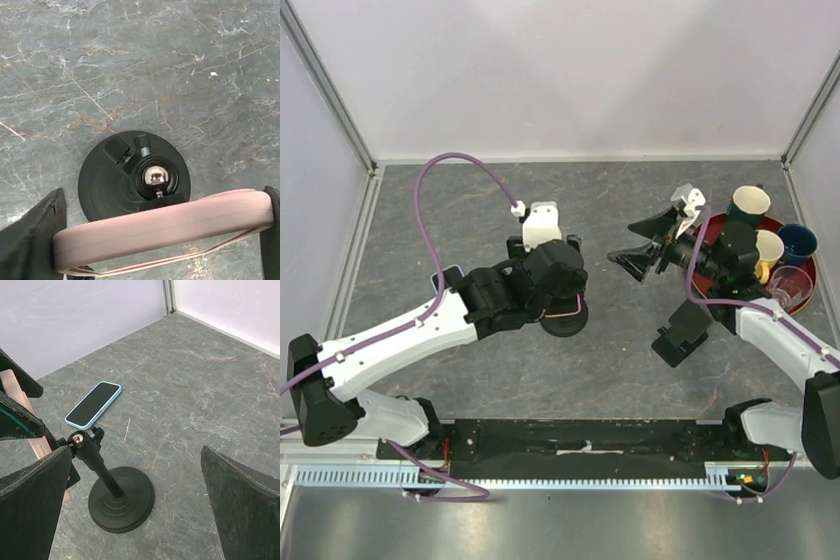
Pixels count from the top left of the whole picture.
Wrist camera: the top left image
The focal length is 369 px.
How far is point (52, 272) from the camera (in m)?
0.113
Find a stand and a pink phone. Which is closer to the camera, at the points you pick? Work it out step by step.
Stand: pixel (108, 195), depth ≈ 35.8 cm
Pink phone: pixel (178, 221), depth ≈ 11.4 cm
Compare the depths: 11.4 < 35.8
Answer: pink phone
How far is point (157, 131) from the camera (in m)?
0.388
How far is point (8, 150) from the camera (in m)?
0.360
